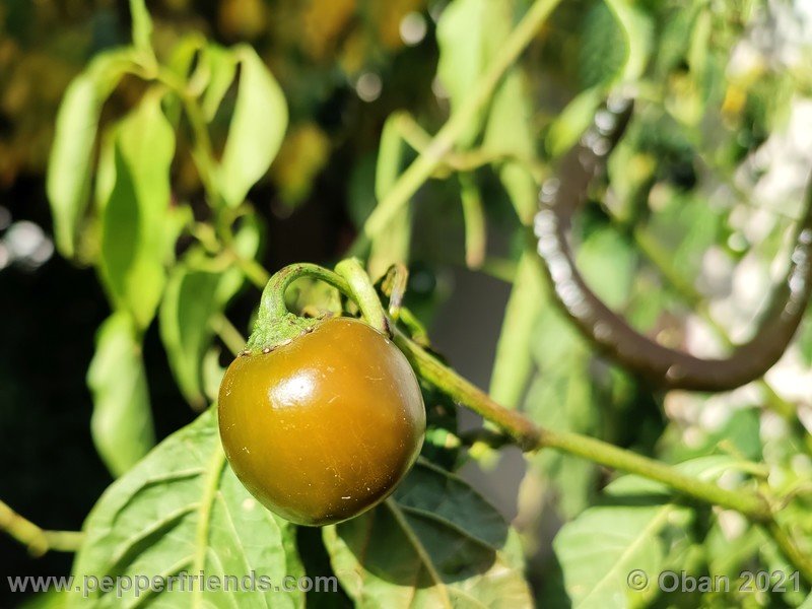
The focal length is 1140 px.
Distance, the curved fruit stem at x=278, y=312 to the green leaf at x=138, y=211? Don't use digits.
seventy-two millimetres
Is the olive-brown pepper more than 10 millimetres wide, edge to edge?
yep
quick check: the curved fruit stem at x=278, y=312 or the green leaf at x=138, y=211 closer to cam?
the curved fruit stem
